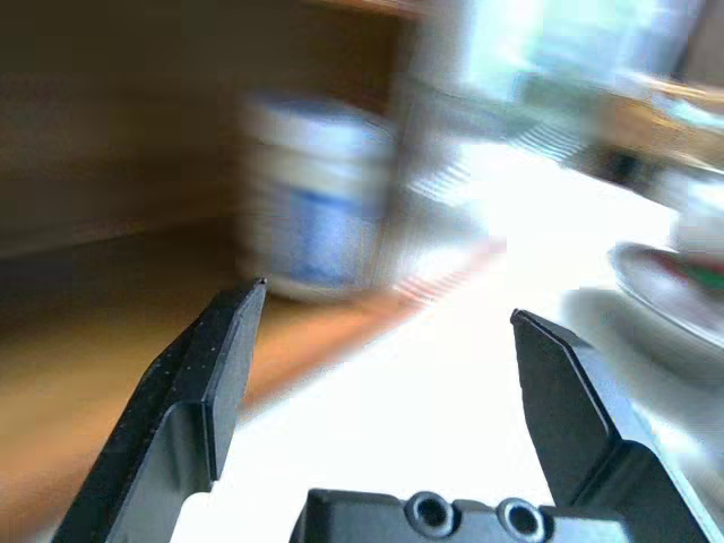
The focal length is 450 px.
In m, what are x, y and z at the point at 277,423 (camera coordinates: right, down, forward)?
(-0.040, 0.070, 0.206)

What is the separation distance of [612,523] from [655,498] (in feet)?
0.04

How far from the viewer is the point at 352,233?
0.23 m

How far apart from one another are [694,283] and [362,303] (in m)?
0.24

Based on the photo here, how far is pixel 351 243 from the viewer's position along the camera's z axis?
0.762 ft

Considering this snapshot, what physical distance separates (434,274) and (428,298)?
0.02 metres

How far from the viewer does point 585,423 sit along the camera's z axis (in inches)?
3.11

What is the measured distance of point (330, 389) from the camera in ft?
0.74

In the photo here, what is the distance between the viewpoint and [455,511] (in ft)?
0.20

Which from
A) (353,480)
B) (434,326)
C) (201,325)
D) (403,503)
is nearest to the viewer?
(403,503)

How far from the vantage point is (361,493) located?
0.202ft

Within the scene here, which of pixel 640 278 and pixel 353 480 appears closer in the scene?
pixel 353 480

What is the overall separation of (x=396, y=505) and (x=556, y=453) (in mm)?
44

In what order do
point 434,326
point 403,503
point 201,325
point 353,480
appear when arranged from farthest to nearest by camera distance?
point 434,326 > point 353,480 > point 201,325 > point 403,503

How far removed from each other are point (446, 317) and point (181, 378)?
230 mm

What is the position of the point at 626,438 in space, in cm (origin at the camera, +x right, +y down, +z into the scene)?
(4.2, 2.7, 7.1)

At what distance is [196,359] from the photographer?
0.251ft

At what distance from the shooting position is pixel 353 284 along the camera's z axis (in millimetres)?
252

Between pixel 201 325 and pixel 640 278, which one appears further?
pixel 640 278

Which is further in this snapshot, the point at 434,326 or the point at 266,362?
the point at 434,326

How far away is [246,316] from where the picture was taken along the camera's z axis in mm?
95

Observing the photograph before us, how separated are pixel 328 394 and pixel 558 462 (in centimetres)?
14.9

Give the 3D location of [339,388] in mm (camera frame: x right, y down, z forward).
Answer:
(-12, 59, 227)
